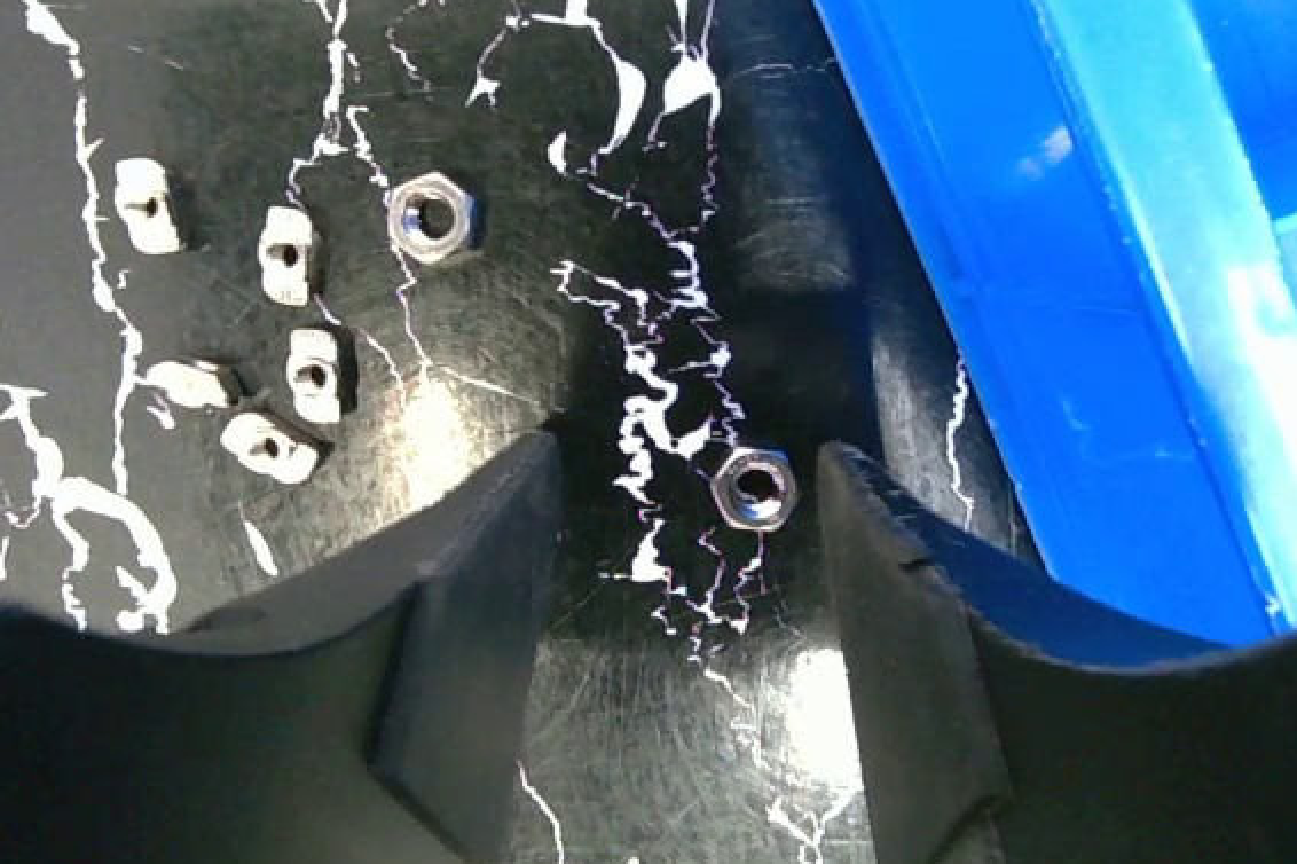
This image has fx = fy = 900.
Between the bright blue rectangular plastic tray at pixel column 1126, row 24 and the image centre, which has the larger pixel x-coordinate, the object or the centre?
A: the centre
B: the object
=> B: the object
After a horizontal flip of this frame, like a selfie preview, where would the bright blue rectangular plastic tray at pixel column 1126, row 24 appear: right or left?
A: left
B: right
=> A: left
